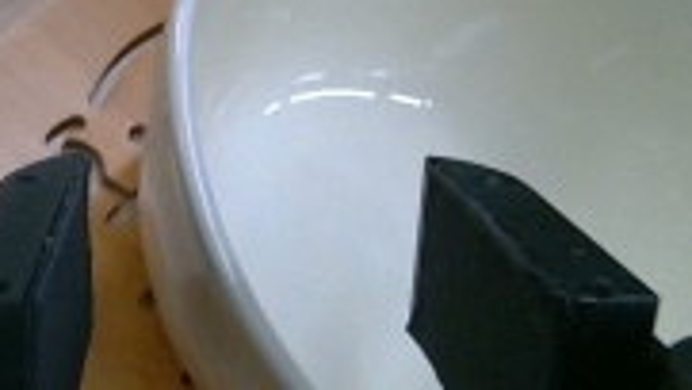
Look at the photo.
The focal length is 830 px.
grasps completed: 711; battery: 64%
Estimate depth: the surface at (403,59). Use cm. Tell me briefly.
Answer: Its depth is about 18.5 centimeters.
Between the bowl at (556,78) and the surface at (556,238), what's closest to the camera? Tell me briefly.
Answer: That's the surface at (556,238).
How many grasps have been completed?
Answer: 711 grasps
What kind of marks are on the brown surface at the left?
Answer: Dark, curved cutouts or lines
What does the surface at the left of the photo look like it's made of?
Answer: Light brown wood
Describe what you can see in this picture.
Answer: A large, glossy, whitish bowl fills most of the view, and its inside looks empty where it can be seen. Two dark gripper fingers reach in from the bottom, one on each side of the bowl's rim. At the left is a light brown, wood-like surface with curved cutouts or dark markings.
